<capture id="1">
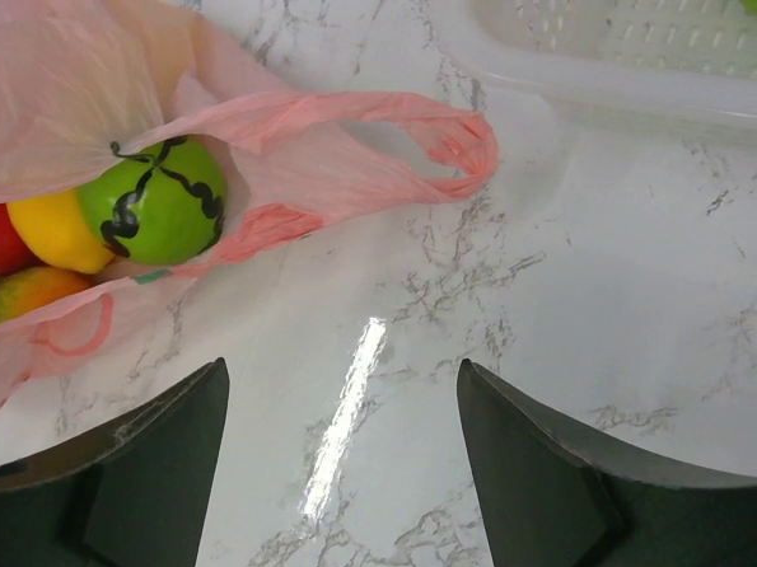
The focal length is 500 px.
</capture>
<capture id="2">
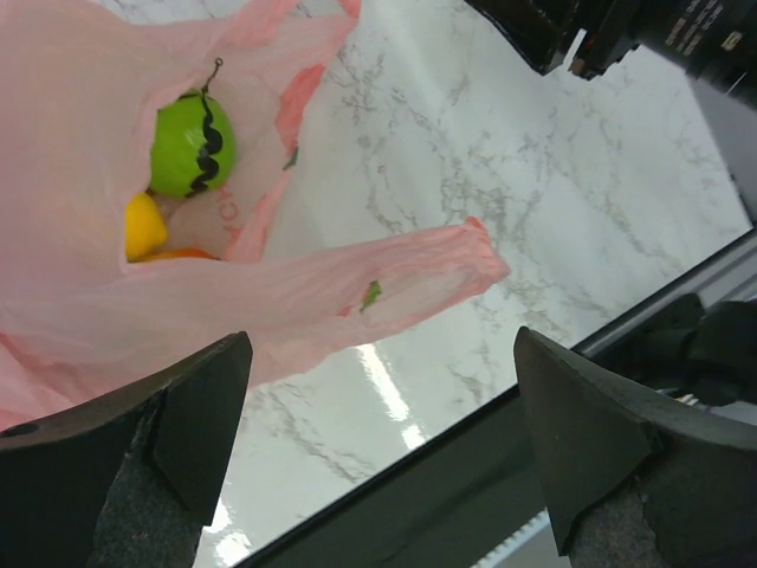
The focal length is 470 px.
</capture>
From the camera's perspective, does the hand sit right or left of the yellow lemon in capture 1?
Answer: Right.
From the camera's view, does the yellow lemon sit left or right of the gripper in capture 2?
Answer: Left.
